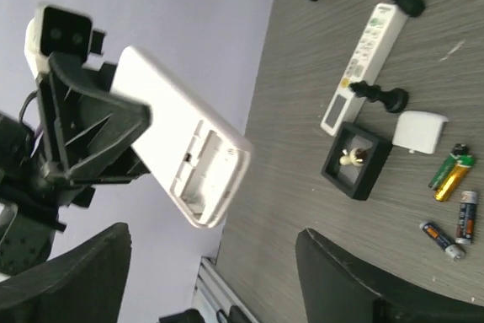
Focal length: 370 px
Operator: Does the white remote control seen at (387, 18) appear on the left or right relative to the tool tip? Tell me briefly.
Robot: Going by the photo, right.
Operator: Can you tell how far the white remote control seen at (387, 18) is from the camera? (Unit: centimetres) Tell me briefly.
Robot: Somewhere near 37.9 centimetres.
